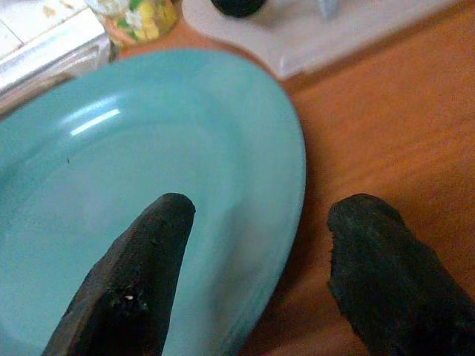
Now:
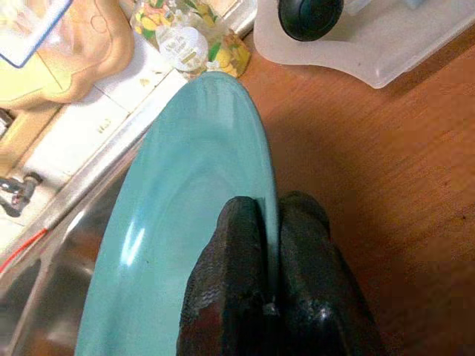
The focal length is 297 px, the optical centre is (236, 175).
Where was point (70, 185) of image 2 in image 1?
out of view
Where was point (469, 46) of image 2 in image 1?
[356, 62]
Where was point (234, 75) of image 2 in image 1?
[156, 35]
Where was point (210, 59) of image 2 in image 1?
[131, 9]
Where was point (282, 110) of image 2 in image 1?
hidden
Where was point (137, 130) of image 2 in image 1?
[30, 67]
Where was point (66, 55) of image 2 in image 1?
out of view
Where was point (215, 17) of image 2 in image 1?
out of view
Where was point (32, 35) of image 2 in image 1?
out of view
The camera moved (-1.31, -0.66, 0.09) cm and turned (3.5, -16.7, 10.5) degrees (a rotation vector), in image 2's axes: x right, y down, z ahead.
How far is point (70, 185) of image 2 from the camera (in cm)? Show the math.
Match in image 1: out of view, so can't triangulate
Depth by eye ≈ 56.2 cm
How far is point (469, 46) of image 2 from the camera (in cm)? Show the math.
Match in image 1: (356, 62)
Lens distortion: small
Without the rotation = (356, 62) rotated by (-3.5, 16.7, -10.5) degrees = (442, 34)
Parallax in x = 442 - 469 = -27 px
Pixels from centre = 442 - 236 = 206 px
Depth = (focal length × move right - pixels from centre × move ahead) / parallax = (297 × (-1.31) - 206 × 0.09) / (-27) = (-389.07 - 18.54) / (-27) = -407.61 / (-27) = 15.1 cm
